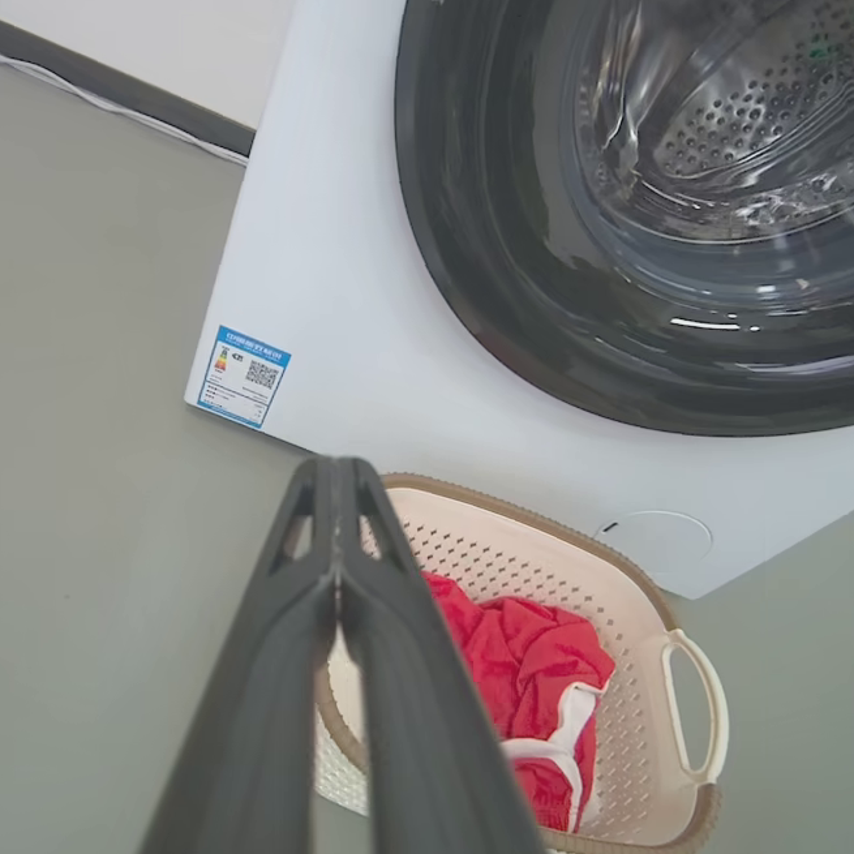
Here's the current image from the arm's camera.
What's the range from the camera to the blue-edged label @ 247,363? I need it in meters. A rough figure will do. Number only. 0.59
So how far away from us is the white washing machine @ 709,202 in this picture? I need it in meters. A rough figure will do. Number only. 0.44
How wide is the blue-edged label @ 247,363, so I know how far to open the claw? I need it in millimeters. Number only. 70
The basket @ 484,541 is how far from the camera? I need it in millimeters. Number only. 554
